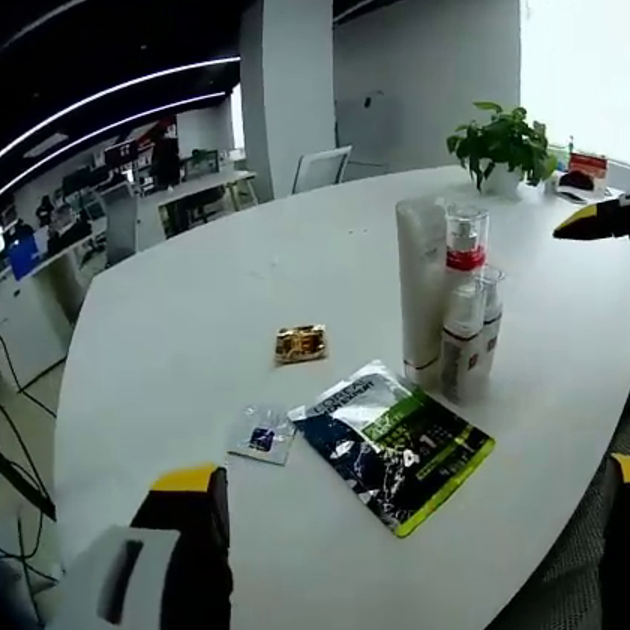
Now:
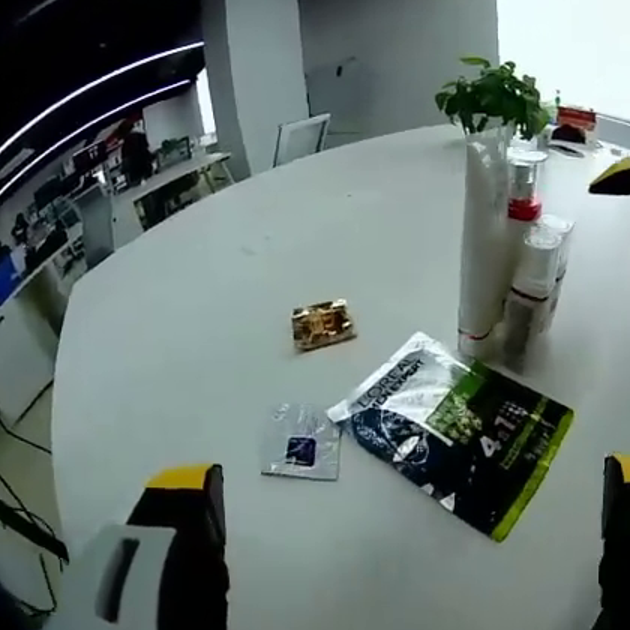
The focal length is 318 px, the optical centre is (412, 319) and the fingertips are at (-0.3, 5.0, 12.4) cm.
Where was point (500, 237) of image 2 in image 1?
[432, 284]
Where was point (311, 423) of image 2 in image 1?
[274, 419]
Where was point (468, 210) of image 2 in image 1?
[402, 261]
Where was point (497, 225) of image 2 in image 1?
[430, 274]
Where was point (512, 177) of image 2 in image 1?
[453, 232]
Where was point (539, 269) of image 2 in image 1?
[464, 313]
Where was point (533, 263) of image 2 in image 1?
[459, 307]
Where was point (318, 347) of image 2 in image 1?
[294, 362]
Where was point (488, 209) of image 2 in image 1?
[420, 261]
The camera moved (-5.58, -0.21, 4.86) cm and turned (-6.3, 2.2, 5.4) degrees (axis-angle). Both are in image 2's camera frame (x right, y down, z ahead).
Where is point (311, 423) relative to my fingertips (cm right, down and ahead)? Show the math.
Same point in image 1: (274, 419)
Lens distortion: too large to triangulate
Depth ≈ 23.2 cm
Right of the camera ≈ -8.0 cm
Down from the camera ≈ 8.2 cm
Offset = (right, down, depth) - fingertips = (-8.0, 8.2, 23.2) - (-0.3, 5.0, 12.4) = (-7.7, 3.2, 10.8) cm
Between the fingers? no
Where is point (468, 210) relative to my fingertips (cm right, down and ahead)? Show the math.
Same point in image 1: (402, 261)
Lens distortion: small
Corrected for the turn = (402, 261) rotated by (6.3, -2.2, -5.4) degrees = (382, 226)
Parallax in x = 382 - 468 = -86 px
Pixels from centre = 382 - 412 = -30 px
Depth = (focal length × move right - pixels from centre × move ahead) / parallax = (318 × (-5.58) - (-30) × 4.86) / (-86) = (-1774.44 - (-145.8)) / (-86) = -1628.64 / (-86) = 18.9 cm
Right of the camera ≈ 3.5 cm
Down from the camera ≈ -6.7 cm
Offset = (right, down, depth) - fingertips = (3.5, -6.7, 18.9) - (-0.3, 5.0, 12.4) = (3.8, -11.7, 6.5) cm
Between the fingers? no
